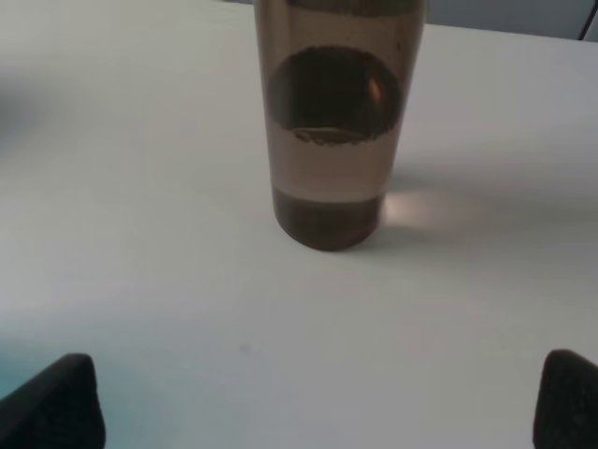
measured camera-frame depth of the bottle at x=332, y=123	0.244 m
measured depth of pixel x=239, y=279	0.306 m
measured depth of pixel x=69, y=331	0.287 m
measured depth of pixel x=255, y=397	0.270 m
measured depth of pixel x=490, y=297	0.305 m
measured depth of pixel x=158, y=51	0.413 m
